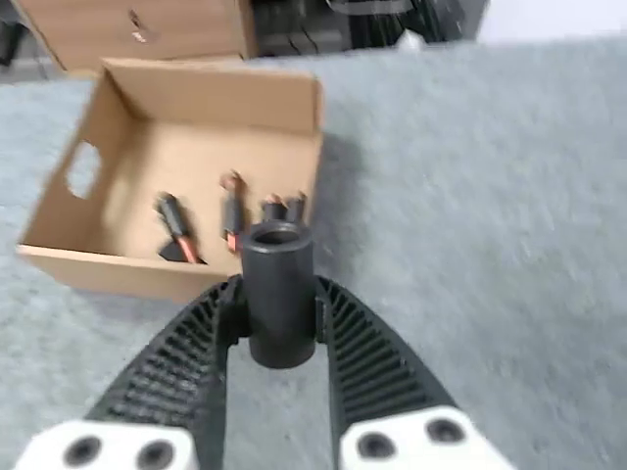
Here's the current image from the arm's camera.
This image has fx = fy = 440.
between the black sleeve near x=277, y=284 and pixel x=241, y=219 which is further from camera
pixel x=241, y=219
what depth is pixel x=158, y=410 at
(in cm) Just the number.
8.4
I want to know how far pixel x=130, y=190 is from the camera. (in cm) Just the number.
39.2
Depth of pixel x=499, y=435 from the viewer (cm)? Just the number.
28.2
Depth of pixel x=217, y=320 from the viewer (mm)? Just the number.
112
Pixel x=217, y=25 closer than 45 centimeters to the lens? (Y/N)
N.
